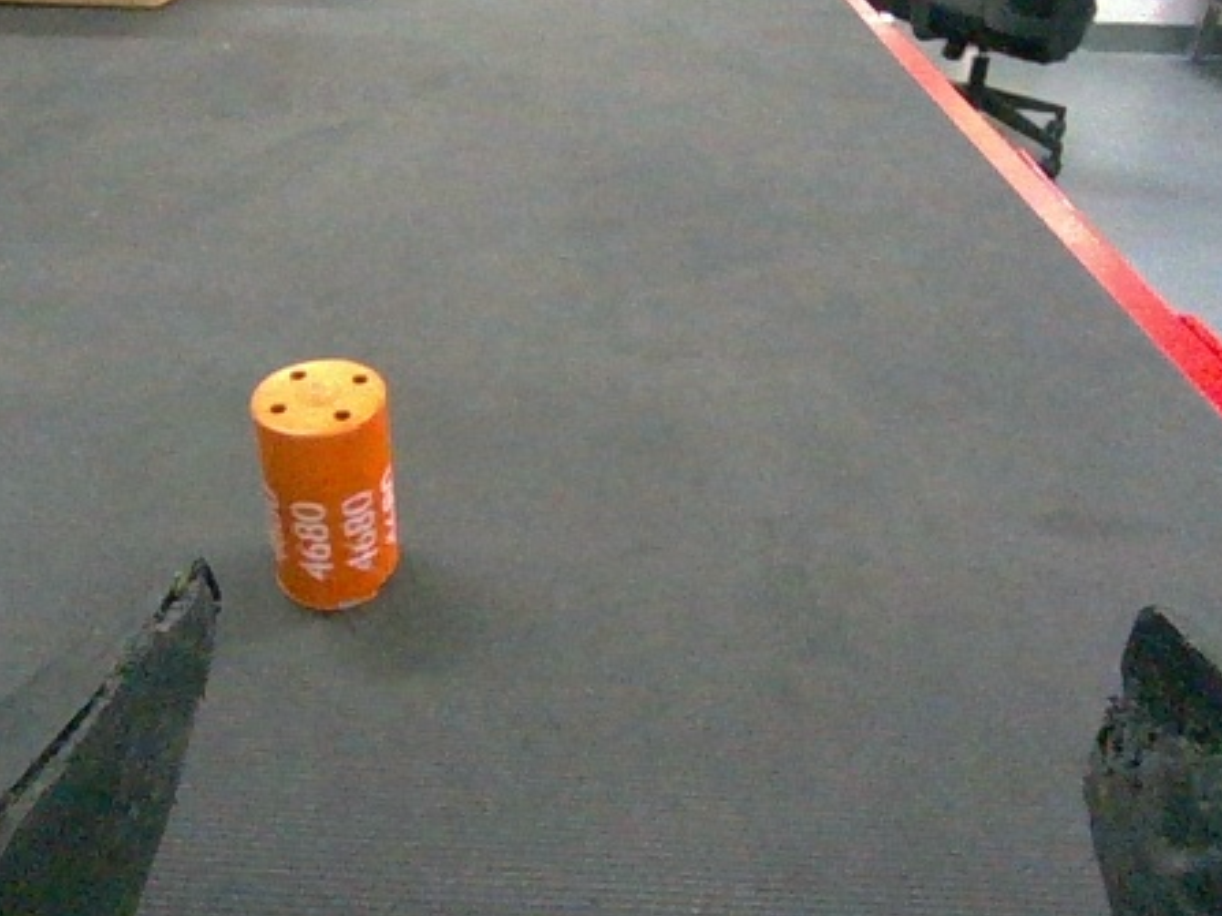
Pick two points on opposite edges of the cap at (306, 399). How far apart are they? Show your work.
Actual size ≈ 4.3 cm
Endpoints: (255, 399), (384, 399)
Size in pixels = 384 - 255 = 129 px
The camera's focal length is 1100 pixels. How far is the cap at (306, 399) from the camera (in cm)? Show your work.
Depth = focal length · actual size / size in pixels = 1100 · 4.3 / 129 = 36.7 cm
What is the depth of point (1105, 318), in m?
0.620
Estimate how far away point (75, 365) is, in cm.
54.0
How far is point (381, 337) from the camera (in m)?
0.574
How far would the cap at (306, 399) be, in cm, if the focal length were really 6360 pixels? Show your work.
Depth = focal length · actual size / size in pixels = 6360 · 4.3 / 129 = 212.0 cm
